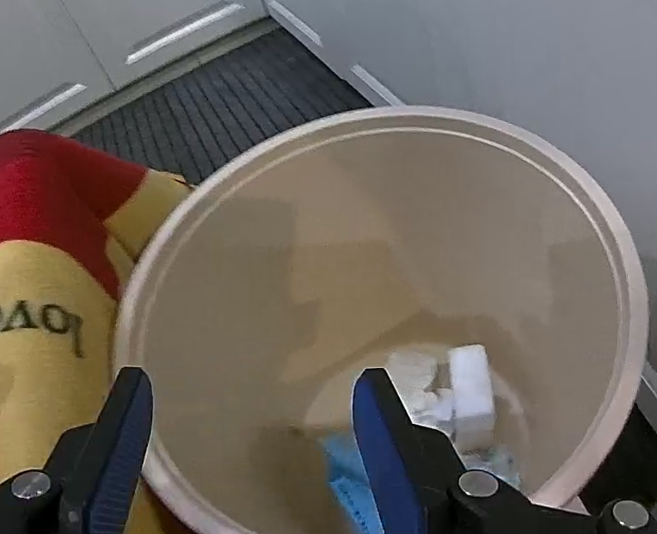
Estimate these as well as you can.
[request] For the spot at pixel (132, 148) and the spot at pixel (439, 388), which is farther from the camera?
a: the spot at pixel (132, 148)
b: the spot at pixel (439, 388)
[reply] a
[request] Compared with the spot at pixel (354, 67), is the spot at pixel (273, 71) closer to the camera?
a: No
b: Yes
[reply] a
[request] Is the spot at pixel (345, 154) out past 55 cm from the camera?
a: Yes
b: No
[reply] b
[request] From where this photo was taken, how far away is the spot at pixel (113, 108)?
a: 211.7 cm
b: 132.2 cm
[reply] b
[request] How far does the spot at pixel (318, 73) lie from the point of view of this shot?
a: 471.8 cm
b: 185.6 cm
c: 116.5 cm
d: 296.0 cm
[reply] c
